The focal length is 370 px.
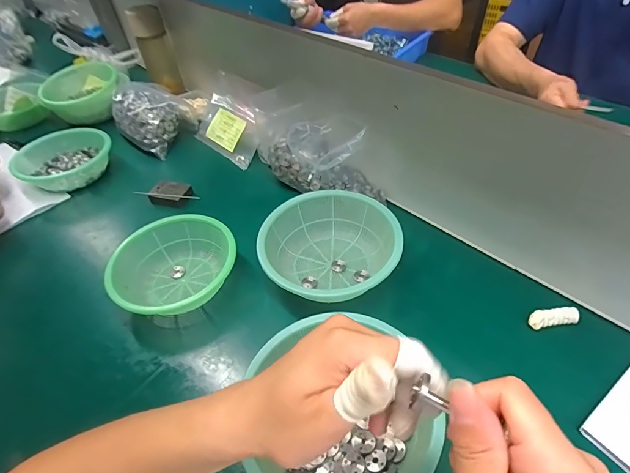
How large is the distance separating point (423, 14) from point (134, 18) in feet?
2.322

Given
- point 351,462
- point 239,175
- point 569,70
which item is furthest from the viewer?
point 569,70

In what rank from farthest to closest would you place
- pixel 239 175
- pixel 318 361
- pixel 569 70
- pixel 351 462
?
pixel 569 70, pixel 239 175, pixel 351 462, pixel 318 361

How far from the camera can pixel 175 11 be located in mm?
885

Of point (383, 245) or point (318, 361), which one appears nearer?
point (318, 361)

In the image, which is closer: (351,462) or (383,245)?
(351,462)

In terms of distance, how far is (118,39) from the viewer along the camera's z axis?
44.92 inches

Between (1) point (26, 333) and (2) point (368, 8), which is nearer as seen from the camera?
(1) point (26, 333)

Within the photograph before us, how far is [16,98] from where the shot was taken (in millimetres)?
858

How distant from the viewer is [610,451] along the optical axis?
0.339 meters

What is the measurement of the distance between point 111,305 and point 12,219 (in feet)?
0.918

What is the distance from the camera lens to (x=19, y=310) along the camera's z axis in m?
0.542

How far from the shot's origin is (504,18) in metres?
0.952

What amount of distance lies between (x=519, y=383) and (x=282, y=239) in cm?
40.6

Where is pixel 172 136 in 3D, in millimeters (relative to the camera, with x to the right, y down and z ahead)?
(-299, -210, 803)

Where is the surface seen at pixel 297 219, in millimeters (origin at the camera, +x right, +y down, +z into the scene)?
(-26, -24, 566)

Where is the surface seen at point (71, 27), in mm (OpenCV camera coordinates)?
(-825, -708, 1316)

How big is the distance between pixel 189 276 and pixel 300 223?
0.180 meters

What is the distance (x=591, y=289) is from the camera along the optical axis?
461 millimetres

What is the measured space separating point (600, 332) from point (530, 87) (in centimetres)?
56.9

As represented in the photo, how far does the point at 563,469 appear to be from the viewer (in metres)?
0.154

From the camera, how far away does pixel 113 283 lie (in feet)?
1.609

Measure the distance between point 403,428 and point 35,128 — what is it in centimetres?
98.1
